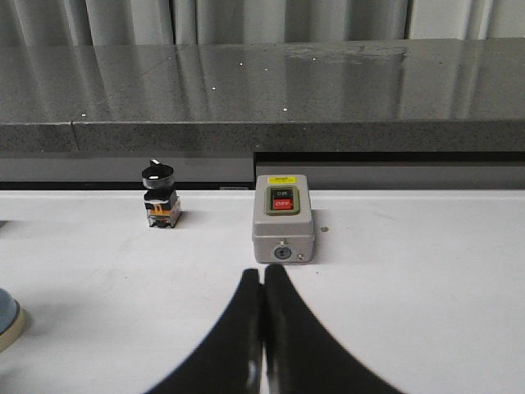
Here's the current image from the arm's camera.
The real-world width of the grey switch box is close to 56 mm.
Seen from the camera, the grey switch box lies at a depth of 379 mm.
